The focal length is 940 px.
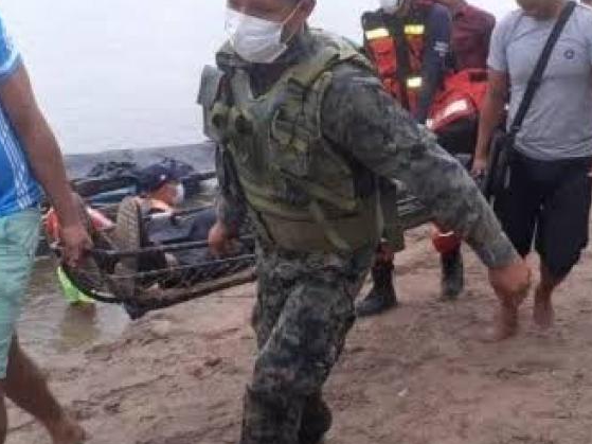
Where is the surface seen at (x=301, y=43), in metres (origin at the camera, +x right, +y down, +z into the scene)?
(0.02, -0.51, 2.71)

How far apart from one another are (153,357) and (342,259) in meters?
2.70

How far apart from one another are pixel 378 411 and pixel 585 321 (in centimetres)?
152

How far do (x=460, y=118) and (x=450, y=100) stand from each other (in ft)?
0.41

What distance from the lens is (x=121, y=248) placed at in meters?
5.11

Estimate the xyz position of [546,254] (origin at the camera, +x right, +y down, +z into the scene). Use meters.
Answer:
(1.17, 0.15, 4.35)

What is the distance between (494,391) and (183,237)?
270 cm

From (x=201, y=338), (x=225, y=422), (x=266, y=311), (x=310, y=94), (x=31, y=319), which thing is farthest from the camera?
(x=31, y=319)

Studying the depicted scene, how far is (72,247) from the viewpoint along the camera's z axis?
3137mm

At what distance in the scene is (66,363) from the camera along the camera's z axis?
5.85 meters

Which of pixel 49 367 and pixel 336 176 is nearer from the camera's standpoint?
pixel 336 176

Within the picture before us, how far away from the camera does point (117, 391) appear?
4.76 metres

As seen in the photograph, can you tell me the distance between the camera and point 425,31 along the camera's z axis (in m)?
4.88

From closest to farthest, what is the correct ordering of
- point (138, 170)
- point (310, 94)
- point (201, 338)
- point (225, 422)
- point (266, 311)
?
point (310, 94) → point (266, 311) → point (225, 422) → point (201, 338) → point (138, 170)

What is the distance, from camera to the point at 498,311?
477 cm

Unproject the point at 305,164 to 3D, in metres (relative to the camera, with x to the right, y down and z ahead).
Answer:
(0.03, -0.16, 2.65)

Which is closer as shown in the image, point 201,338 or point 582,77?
point 582,77

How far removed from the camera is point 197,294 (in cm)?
466

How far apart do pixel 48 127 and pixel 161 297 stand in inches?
64.3

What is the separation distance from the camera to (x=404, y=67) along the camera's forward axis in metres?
4.94

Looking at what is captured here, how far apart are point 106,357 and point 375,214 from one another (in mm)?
3104

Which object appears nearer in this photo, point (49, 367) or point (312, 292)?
point (312, 292)

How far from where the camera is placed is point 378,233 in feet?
9.75
